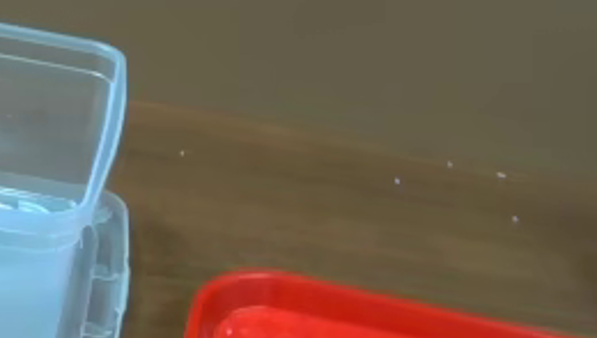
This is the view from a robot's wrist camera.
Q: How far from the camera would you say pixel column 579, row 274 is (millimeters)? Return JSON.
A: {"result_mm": 542}
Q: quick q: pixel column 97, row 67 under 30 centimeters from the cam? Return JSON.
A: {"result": false}
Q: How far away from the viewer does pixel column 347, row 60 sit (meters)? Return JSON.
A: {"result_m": 0.623}
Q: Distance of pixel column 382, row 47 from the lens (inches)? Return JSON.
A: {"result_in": 24.4}
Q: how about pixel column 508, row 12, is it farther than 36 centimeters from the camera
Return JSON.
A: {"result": true}
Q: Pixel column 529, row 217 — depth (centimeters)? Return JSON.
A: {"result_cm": 60.7}
